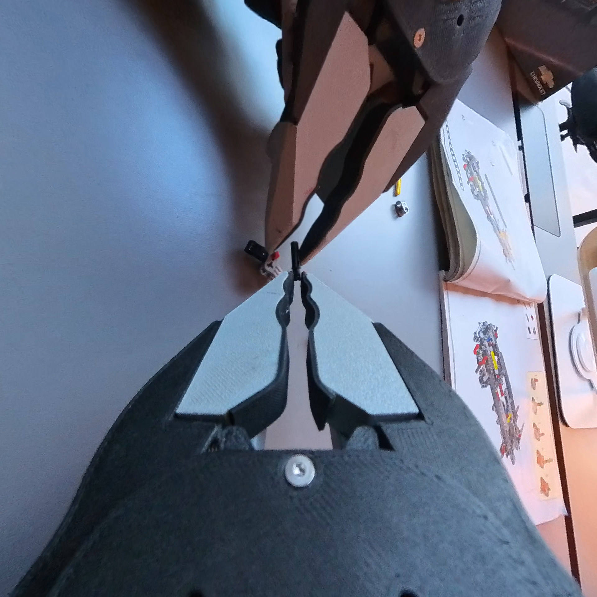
### What distance separates the spot at (405, 316) from the camera?
Around 0.244 m

### Estimate the camera's range to the spot at (378, 208).
Around 0.249 m

### How far into the scene is the spot at (43, 444), counting from the camera?
Around 0.122 m

### Is the spot at (487, 296) nearer the camera than the spot at (594, 83), or is it the reverse?
The spot at (487, 296)

### i need the depth for the spot at (31, 33)
Around 0.144 m

### What's the camera's distance to the spot at (23, 79)?
Around 0.139 m

### Measure how far the spot at (31, 33) and the spot at (487, 296) are from each other.
Around 0.440 m

